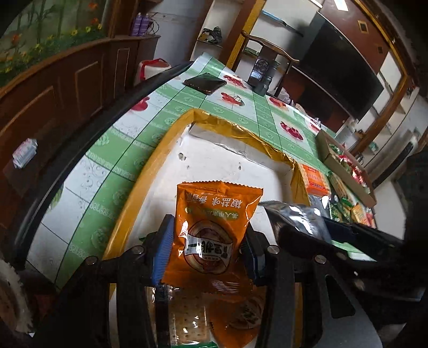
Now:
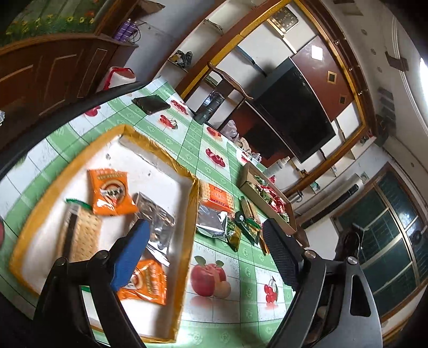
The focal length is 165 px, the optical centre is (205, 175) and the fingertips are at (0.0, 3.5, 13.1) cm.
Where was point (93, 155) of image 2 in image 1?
[164, 160]
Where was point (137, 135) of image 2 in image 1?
[214, 119]
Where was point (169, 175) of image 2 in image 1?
[262, 162]
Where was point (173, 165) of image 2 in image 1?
[265, 149]
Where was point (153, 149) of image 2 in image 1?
[238, 134]
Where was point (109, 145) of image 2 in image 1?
[180, 141]
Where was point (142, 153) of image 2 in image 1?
[224, 142]
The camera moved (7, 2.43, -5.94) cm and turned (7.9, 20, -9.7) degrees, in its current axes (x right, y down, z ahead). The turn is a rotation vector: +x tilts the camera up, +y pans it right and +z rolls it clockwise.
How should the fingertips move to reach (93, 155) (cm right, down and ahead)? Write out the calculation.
Match in image 1: (164, 160)
Lens distortion: too large to triangulate
Depth by eye ≈ 20.2 cm
Right of the camera ≈ -16.6 cm
Down from the camera ≈ -2.9 cm
Offset = (right, down, depth) - fingertips = (-16.6, -2.9, 20.2) - (0.0, 3.5, 13.1) = (-16.6, -6.4, 7.1) cm
Between the fingers? no
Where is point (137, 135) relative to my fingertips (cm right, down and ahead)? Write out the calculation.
Match in image 1: (214, 119)
Lens distortion: too large to triangulate
Depth by eye ≈ 27.8 cm
Right of the camera ≈ -12.5 cm
Down from the camera ≈ -7.4 cm
Offset = (right, down, depth) - fingertips = (-12.5, -7.4, 27.8) - (0.0, 3.5, 13.1) = (-12.5, -10.9, 14.7) cm
Between the fingers? no
